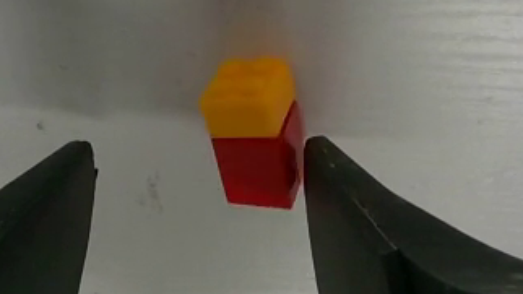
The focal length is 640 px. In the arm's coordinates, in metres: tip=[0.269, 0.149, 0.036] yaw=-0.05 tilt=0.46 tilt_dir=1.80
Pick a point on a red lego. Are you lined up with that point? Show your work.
Red lego: at (259, 169)
Where the gripper would land: (206, 127)
Error right in the image ~ 0.015 m
Error up in the image ~ 0.001 m
Image right, in the arm's axes = (cos(yaw), sin(yaw)) = (cos(-0.05), sin(-0.05)) = (0.999, -0.050)
Image up, in the arm's axes = (-sin(yaw), cos(yaw)) = (0.050, 0.999)
Move = error right * image right + error up * image up = 0.015 * (0.999, -0.050) + 0.001 * (0.050, 0.999) = (0.015, 0.000) m
Goal = tip + move = (0.269, 0.149) + (0.015, 0.000) = (0.284, 0.149) m
Length of the move = sqrt(0.015**2 + 0.000**2) = 0.015 m
Lined up (within 0.02 m)? 0.015 < 0.02, so yes
